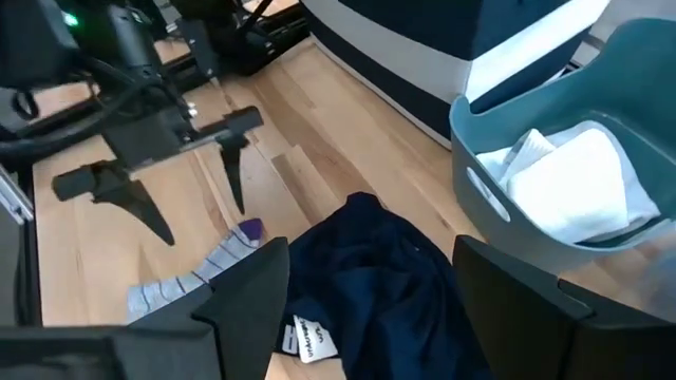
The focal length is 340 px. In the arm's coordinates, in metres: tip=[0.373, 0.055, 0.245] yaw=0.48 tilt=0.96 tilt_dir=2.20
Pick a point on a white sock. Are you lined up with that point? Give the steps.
White sock: pixel (570, 181)
Going straight down, the gripper lands at: (405, 347)
Error right in the picture: about 0.174 m
Error up in the picture: about 0.147 m
Picture right, in the arm's axes = (cos(yaw), sin(yaw)) = (cos(0.48), sin(0.48)) = (0.887, 0.462)
Picture up, in the arm's axes = (-sin(yaw), cos(yaw)) = (-0.462, 0.887)
Move = error right * picture right + error up * picture up = 0.174 * (0.887, 0.462) + 0.147 * (-0.462, 0.887) = (0.086, 0.211) m
Goal = tip + move = (0.373, 0.055) + (0.086, 0.211) = (0.459, 0.266) m
Distance to move = sqrt(0.086^2 + 0.211^2) = 0.228 m
Lined up (within 0.02 m)? 0.228 >= 0.02, so no
